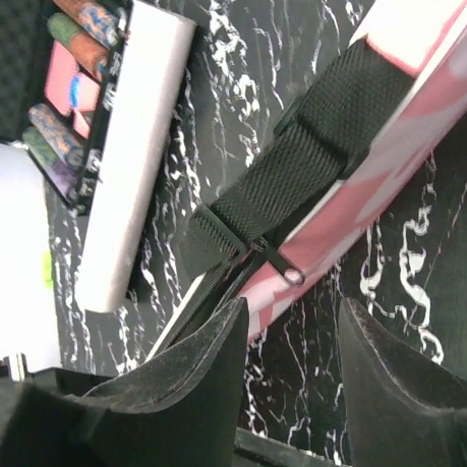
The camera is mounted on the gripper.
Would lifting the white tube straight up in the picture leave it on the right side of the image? no
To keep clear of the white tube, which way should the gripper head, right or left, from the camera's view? right
